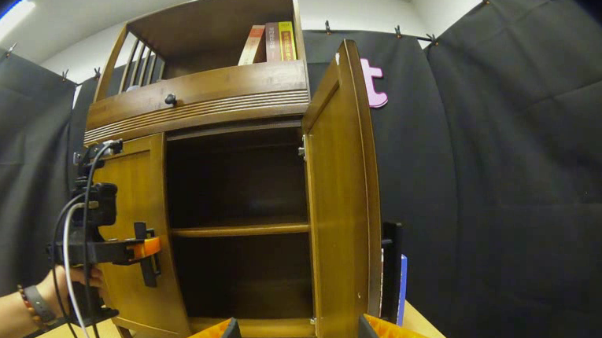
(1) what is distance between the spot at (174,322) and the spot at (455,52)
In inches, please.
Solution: 63 in
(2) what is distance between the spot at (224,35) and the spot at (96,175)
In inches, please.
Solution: 30 in
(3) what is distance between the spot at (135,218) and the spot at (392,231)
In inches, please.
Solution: 21 in
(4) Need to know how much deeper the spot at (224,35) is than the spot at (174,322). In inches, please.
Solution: 16 in
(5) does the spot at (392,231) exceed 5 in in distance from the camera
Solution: yes
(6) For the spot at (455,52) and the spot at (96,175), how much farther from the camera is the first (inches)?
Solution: 18 in
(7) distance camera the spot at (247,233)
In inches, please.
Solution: 18 in
